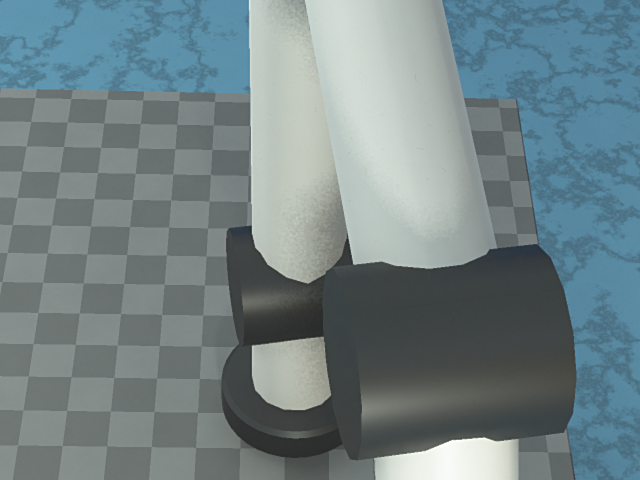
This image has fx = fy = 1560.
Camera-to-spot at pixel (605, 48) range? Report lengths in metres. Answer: 2.87
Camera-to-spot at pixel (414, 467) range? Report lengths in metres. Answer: 0.76
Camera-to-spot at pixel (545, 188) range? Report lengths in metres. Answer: 2.60
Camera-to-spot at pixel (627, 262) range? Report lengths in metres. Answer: 2.49
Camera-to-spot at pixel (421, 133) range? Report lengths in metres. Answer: 0.78
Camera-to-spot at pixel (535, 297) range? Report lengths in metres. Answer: 0.74
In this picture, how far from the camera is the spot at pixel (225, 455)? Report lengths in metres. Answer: 1.32
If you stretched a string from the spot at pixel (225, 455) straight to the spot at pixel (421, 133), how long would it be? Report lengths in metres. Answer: 0.60
